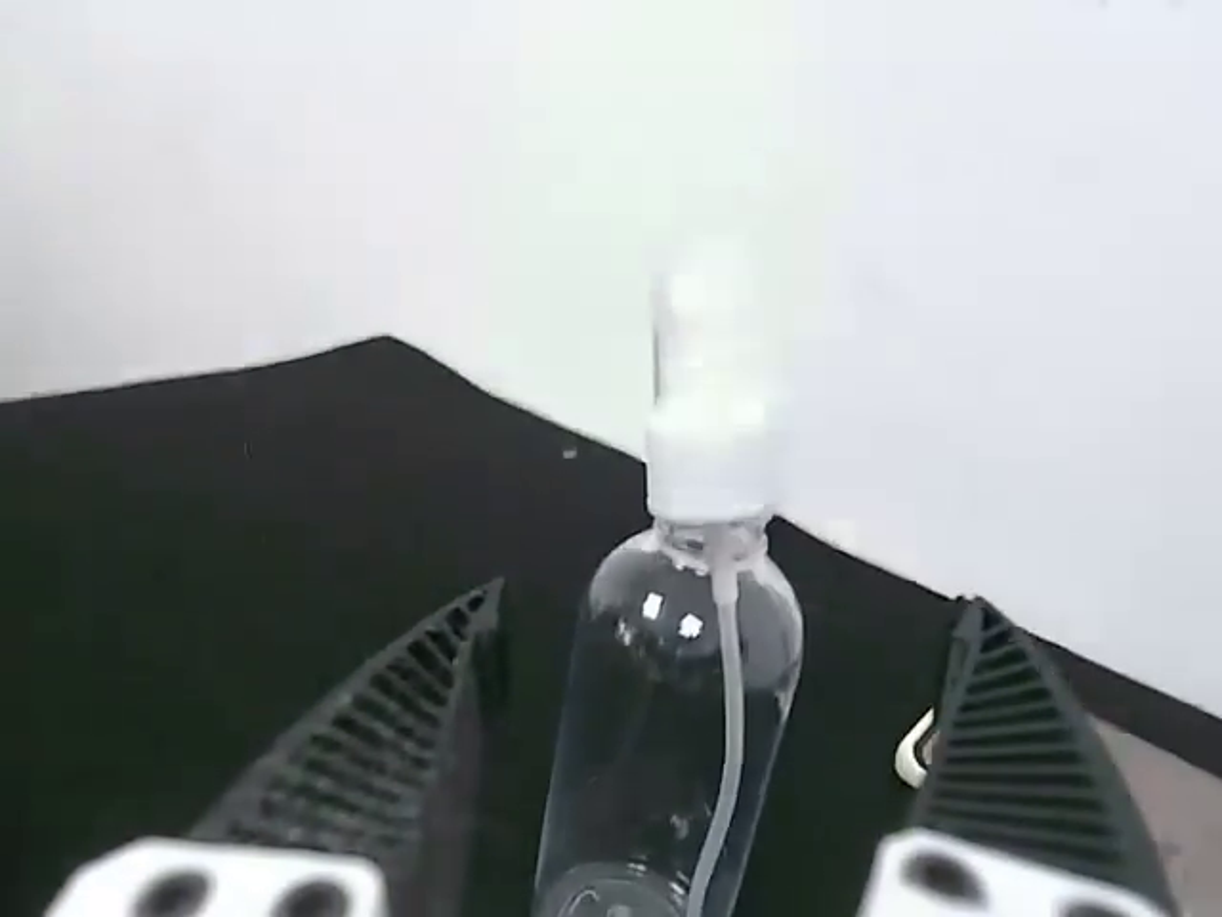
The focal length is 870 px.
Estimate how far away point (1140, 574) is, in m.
0.342
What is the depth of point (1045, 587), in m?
0.360
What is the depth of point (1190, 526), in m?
0.334
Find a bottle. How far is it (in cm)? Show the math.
Position in the image: (684, 663)
Endpoints: (596, 574), (798, 609)
Size in pixels = sqrt((798 - 596)^2 + (609 - 574)^2) = 205 px
Actual size: about 3.8 cm
Depth = focal length * actual size / size in pixels = 870 * 3.8 / 205 = 16.1 cm
